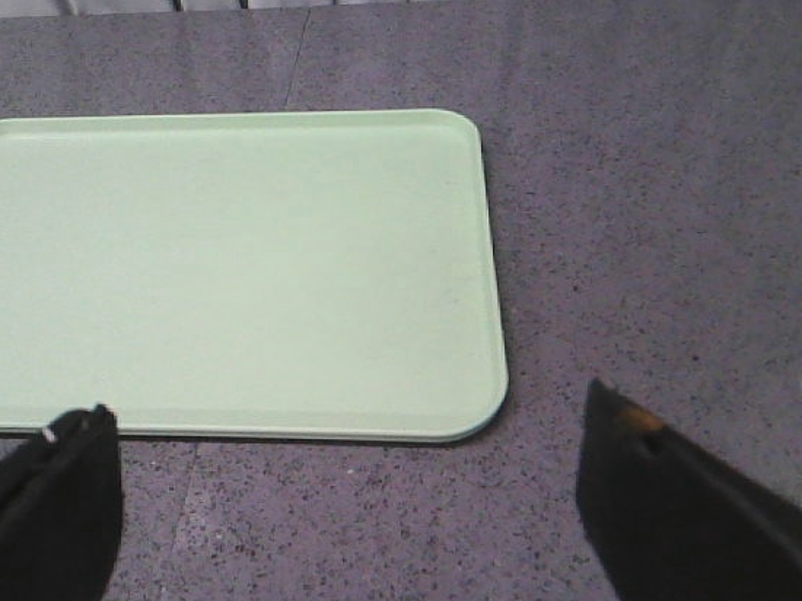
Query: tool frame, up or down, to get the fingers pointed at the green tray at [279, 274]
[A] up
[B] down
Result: B
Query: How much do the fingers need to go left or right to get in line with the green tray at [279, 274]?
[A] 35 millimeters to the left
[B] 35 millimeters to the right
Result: A
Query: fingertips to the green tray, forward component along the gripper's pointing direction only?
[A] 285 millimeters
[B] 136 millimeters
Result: A
